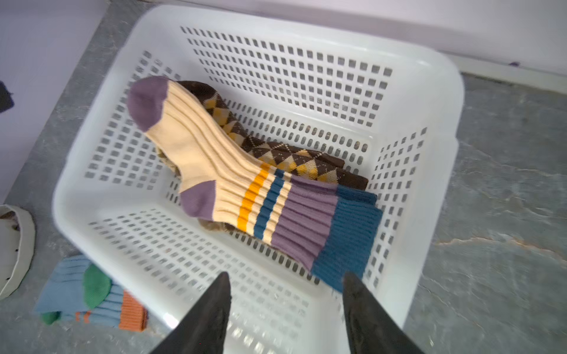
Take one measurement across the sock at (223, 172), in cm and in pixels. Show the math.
True size: about 28.7 cm
Opposite edges: (136, 122), (368, 256)
Apparent size = sqrt((368 - 136)^2 + (256 - 122)^2) = 268 px
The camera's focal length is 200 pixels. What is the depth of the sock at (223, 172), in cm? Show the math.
Depth = focal length * true size / apparent size = 200 * 28.7 / 268 = 21.4 cm
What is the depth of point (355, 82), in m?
0.186
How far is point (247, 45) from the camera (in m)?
0.212
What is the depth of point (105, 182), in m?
0.242
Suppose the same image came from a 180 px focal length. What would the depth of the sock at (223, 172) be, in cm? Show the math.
Depth = focal length * true size / apparent size = 180 * 28.7 / 268 = 19.3 cm
